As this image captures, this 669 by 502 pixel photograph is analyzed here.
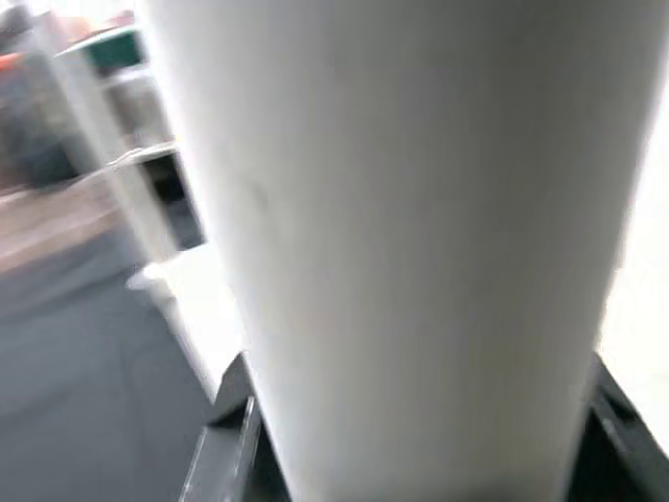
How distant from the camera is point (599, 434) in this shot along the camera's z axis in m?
0.06

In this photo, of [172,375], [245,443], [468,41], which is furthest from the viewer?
[172,375]

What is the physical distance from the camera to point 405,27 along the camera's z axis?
3.4 centimetres

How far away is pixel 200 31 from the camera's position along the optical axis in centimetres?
3.7

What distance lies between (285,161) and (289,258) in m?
0.01

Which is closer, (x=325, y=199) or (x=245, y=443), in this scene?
(x=325, y=199)

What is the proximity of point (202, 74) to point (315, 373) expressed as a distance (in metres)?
0.04

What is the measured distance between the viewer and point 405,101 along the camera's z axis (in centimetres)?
3.6

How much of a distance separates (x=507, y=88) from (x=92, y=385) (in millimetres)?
487

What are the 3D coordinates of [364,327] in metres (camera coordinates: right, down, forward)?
(0.004, 0.009, 0.048)

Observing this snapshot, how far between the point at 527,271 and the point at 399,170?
0.02m

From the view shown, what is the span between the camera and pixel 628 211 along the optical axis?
4.6 centimetres

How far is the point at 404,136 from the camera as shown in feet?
0.12

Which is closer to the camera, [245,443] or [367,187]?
[367,187]

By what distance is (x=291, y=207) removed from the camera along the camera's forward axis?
0.140ft

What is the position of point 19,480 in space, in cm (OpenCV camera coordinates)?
(-25.8, 19.1, 35.1)

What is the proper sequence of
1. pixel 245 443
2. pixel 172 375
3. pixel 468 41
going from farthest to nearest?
1. pixel 172 375
2. pixel 245 443
3. pixel 468 41

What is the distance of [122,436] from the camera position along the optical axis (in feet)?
1.20

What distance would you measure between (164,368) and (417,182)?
440 mm

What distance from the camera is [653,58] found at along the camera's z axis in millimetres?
37

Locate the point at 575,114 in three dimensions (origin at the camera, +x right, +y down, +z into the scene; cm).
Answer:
(2.1, -1.2, 3.7)
